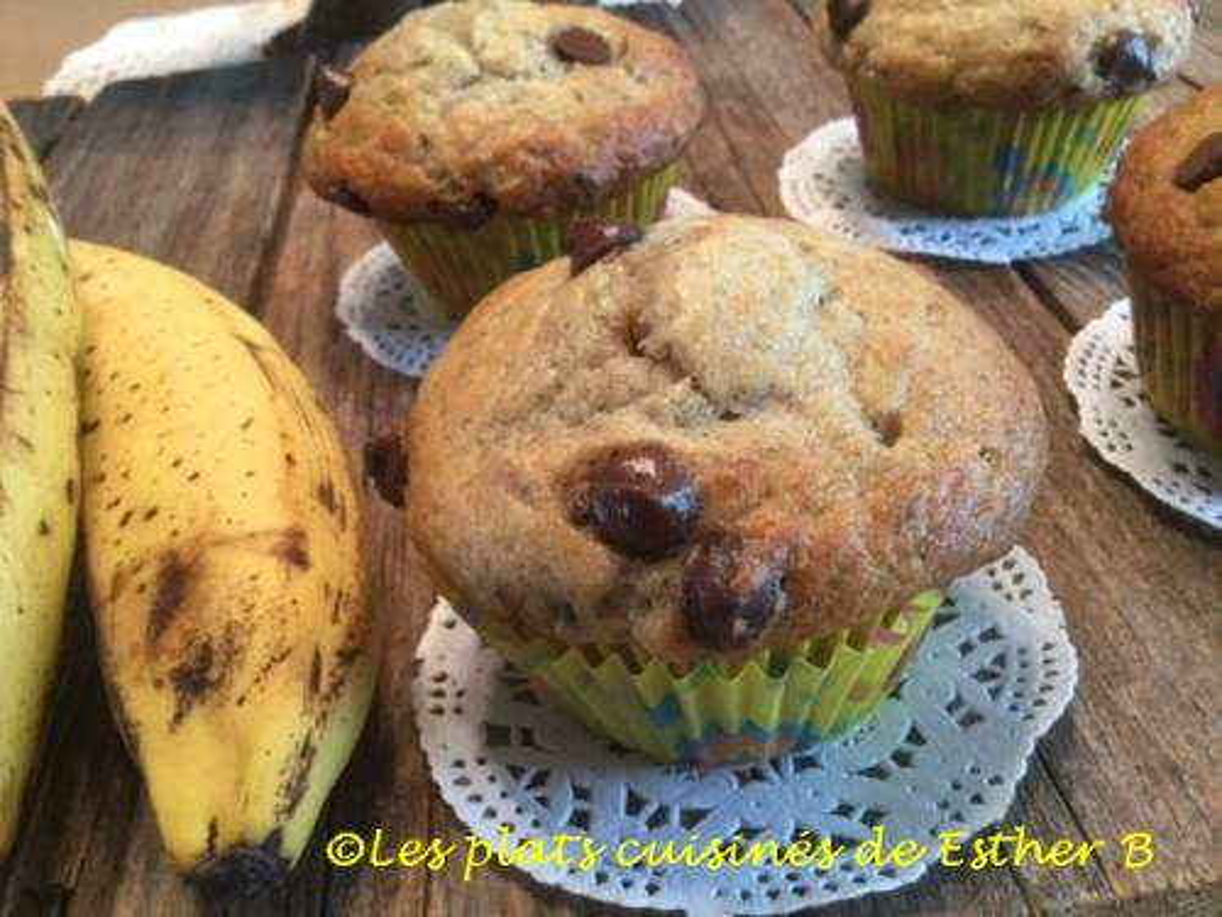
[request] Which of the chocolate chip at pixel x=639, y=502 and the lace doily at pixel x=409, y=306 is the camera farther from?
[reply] The lace doily sits farther back.
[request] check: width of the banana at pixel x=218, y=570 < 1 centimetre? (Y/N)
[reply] N
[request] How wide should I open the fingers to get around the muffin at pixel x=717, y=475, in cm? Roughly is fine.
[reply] The muffin at pixel x=717, y=475: about 8 centimetres.
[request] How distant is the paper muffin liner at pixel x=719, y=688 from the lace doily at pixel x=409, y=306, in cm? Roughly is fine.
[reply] ~16 centimetres
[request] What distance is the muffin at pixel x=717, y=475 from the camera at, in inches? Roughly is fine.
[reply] Close to 10 inches.
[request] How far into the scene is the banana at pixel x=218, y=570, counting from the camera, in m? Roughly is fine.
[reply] Its depth is about 0.25 metres.
